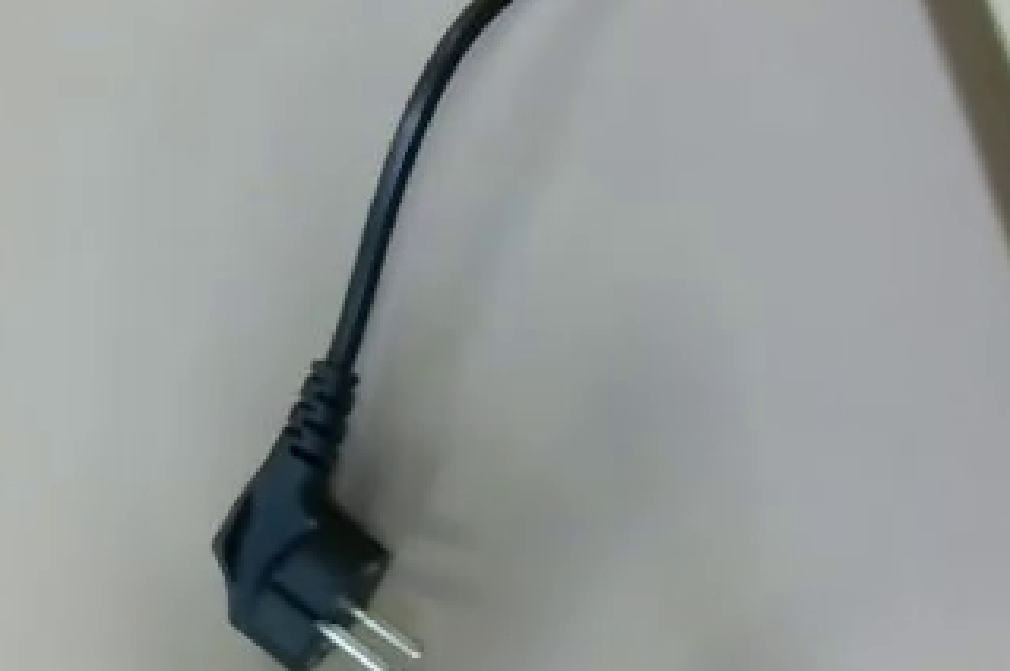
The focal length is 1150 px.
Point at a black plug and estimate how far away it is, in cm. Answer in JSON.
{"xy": [305, 571], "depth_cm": 24.6}
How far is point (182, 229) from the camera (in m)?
0.273
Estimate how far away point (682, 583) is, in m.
0.281
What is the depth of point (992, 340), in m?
0.285
